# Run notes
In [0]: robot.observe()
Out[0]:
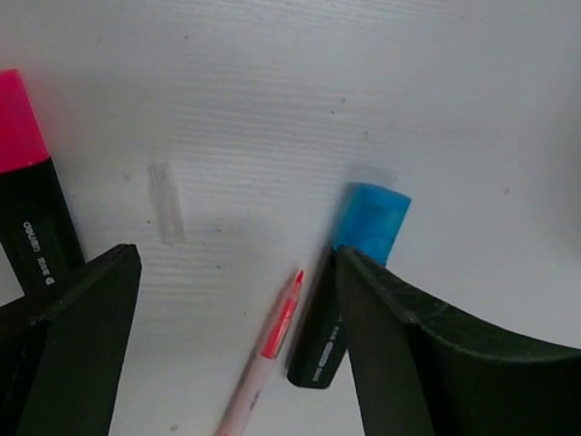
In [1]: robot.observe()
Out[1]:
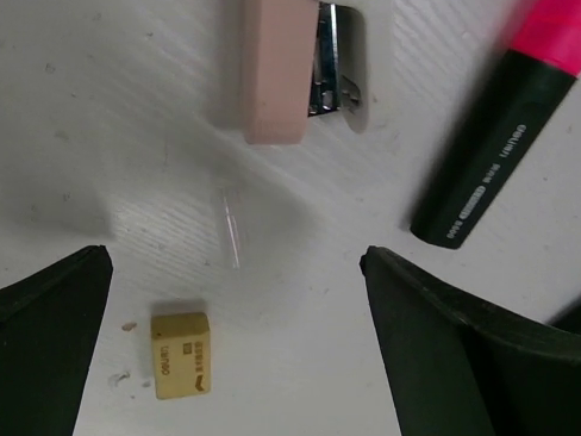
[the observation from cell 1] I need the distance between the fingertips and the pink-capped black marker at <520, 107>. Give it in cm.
10.6
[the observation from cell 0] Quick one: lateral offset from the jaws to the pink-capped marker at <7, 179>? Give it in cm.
left 8.0
